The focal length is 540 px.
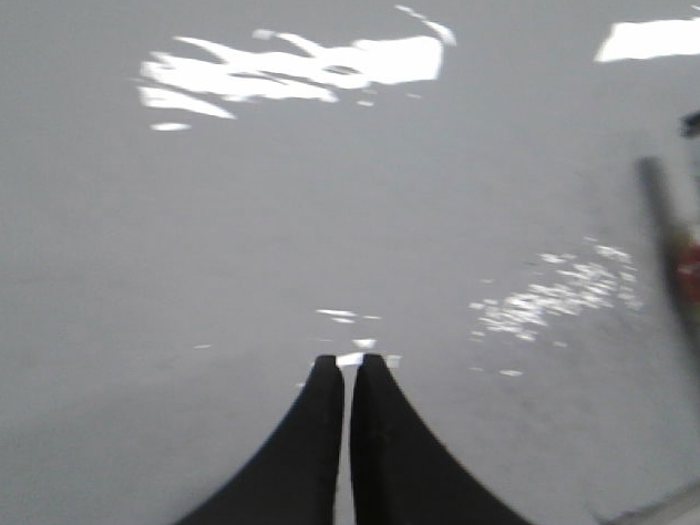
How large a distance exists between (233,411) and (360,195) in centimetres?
8.1

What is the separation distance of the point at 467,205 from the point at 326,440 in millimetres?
144

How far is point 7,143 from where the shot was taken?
15.2cm

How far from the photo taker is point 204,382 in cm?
16.3

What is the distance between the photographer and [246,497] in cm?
6.7

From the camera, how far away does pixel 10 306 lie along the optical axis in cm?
14.8

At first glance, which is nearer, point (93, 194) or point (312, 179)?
point (93, 194)

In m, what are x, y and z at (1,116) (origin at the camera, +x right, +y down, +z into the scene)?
(-0.097, -0.041, 0.153)

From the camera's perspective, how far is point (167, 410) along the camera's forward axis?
16.0 centimetres

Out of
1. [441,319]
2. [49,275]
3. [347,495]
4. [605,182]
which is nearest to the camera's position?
[49,275]

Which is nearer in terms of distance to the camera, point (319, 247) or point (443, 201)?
point (319, 247)

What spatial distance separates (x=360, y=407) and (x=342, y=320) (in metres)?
0.081

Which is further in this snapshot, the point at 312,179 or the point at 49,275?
the point at 312,179

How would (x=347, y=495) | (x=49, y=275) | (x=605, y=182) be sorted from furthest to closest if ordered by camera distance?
1. (x=605, y=182)
2. (x=347, y=495)
3. (x=49, y=275)

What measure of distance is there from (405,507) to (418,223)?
5.52 inches

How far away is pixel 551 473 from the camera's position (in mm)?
198

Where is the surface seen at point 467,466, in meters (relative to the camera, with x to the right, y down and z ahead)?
(0.041, 0.070, 0.193)

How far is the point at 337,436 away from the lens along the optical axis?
0.278 ft

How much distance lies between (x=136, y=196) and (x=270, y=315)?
0.053m

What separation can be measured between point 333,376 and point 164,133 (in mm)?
105

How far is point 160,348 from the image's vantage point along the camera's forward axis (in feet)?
0.524

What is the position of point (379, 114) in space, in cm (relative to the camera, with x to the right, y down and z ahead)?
(1.1, -5.4, 19.8)

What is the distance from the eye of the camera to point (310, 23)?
191 millimetres
